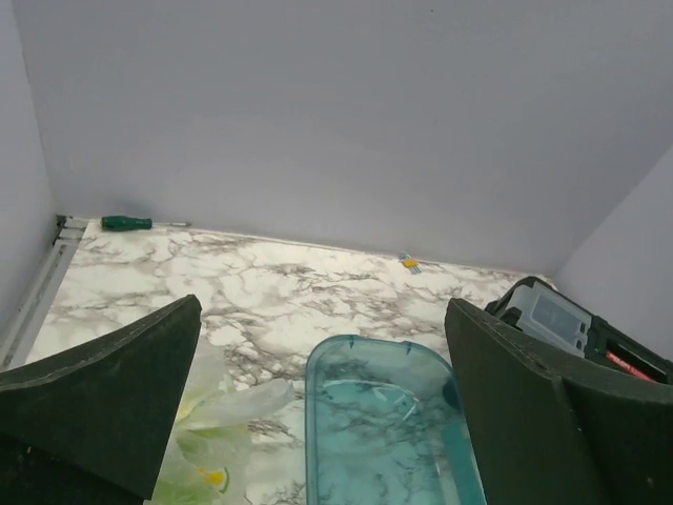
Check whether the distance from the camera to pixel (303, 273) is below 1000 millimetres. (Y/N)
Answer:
Y
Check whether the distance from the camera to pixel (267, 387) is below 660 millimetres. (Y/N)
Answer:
Y
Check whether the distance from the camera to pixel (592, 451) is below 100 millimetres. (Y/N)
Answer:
Y
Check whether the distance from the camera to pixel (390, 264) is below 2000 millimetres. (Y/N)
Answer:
Y
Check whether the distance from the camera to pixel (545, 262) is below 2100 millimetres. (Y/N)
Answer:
Y
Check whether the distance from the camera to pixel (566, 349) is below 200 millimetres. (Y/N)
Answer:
N
